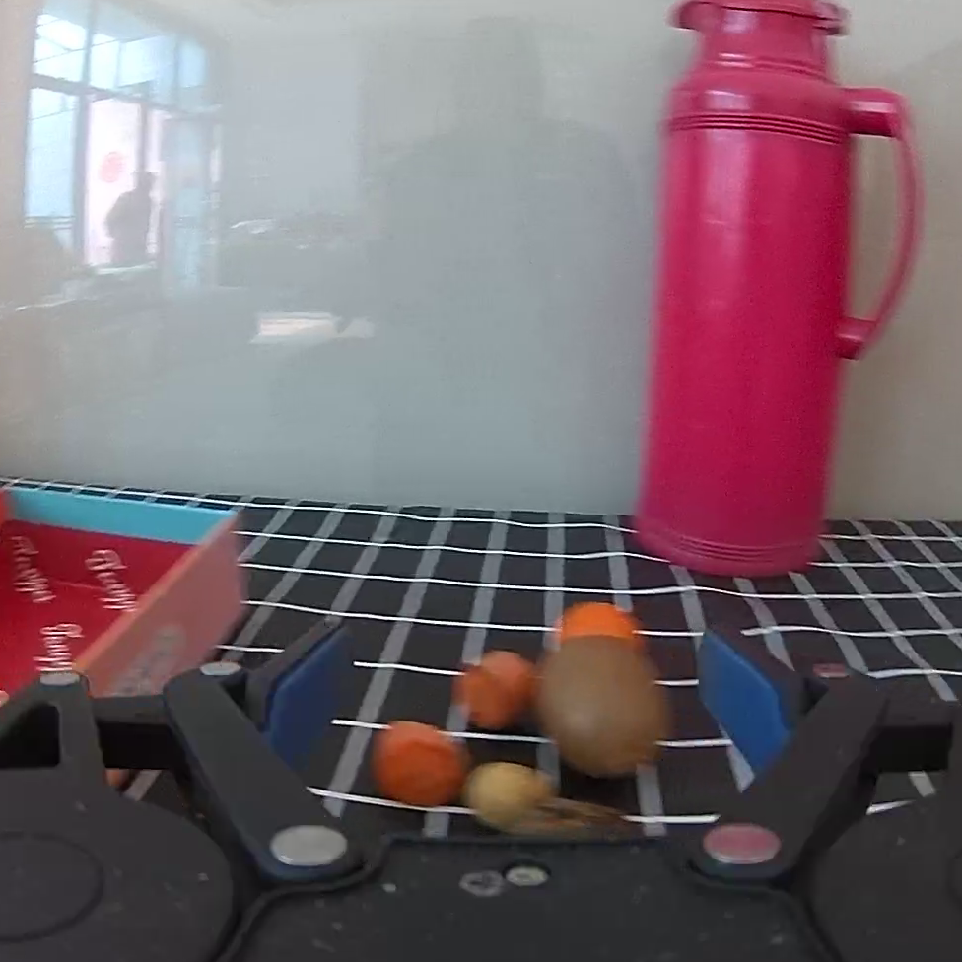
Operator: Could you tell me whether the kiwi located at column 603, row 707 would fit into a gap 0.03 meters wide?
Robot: No.
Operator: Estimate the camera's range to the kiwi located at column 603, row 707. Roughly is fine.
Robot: 0.25 meters.
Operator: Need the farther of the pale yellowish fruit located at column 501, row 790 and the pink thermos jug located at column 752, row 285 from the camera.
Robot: The pink thermos jug.
